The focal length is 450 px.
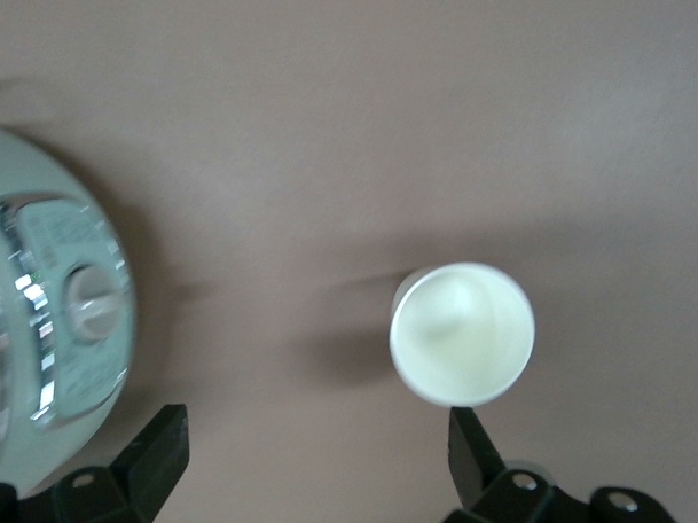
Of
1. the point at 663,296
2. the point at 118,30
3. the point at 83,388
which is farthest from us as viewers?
the point at 663,296

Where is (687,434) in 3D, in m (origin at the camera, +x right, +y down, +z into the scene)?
(0.254, 0.129, 0.332)

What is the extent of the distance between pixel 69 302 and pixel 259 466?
0.189 meters

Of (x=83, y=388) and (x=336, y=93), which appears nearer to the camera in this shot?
(x=83, y=388)

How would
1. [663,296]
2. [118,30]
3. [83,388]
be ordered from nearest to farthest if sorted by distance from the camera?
1. [83,388]
2. [118,30]
3. [663,296]

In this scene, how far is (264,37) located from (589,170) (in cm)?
24.5

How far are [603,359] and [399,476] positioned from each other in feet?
0.571

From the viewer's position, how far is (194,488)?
32.8 cm

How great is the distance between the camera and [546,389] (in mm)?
327

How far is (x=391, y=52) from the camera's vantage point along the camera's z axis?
0.996 feet

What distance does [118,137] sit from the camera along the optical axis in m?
0.305

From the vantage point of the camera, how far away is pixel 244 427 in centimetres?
32.5

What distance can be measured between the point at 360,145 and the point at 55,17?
22.3 centimetres

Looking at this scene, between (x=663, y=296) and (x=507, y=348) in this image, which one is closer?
(x=507, y=348)

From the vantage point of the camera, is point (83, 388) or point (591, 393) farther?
point (591, 393)

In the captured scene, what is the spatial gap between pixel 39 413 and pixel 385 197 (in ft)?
0.762

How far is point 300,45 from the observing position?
302mm

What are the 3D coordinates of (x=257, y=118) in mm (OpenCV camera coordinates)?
(-63, -98, 306)

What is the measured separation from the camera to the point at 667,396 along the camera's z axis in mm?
329

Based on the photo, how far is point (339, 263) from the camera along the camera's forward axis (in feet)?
1.036

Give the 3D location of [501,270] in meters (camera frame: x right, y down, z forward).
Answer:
(0.109, 0.006, 0.319)

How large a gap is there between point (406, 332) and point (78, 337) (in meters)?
0.201

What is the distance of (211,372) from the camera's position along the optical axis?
1.052 feet
